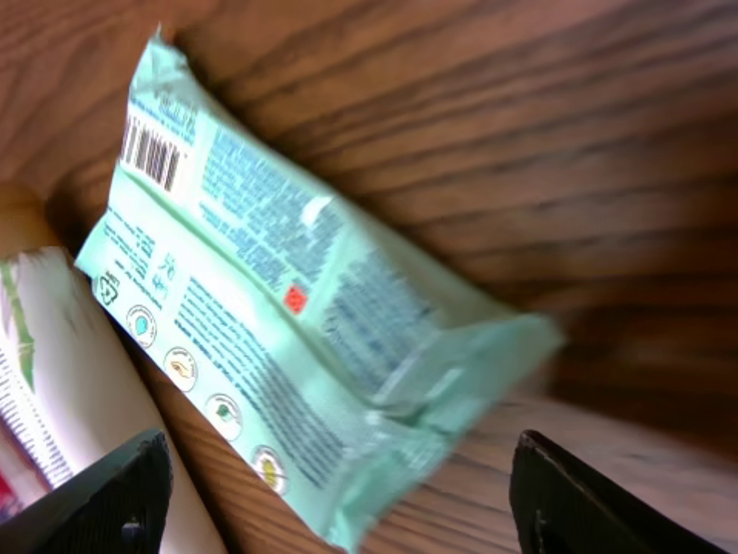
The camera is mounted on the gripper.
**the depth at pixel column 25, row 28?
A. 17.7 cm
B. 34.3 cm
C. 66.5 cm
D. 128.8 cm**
A

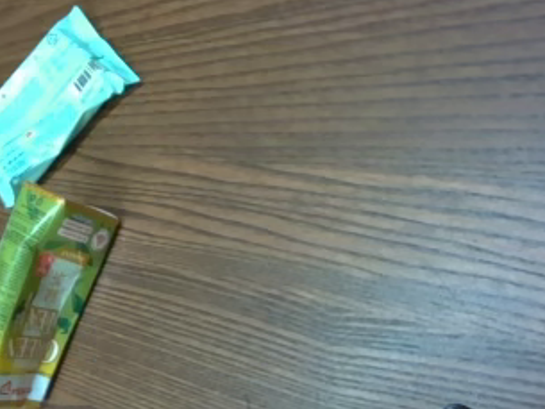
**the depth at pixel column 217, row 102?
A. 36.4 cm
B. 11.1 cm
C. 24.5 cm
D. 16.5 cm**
A

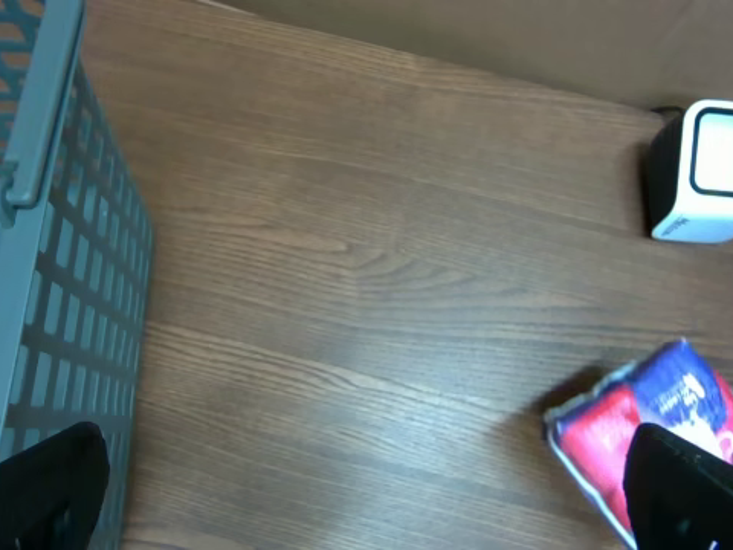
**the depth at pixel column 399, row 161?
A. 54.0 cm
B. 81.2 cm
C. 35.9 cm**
A

